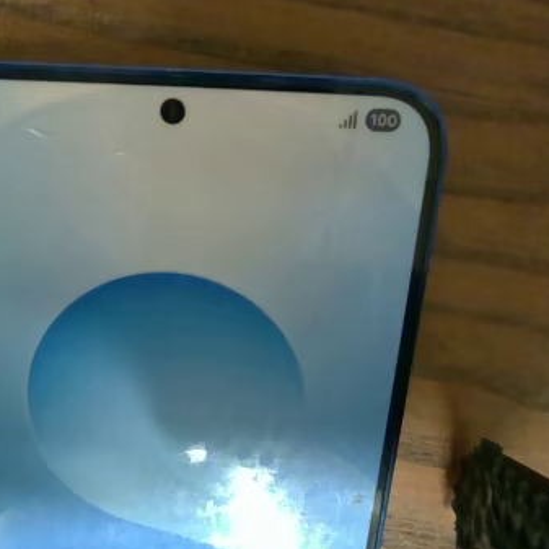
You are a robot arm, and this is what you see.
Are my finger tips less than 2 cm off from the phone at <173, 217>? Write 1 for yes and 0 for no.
0
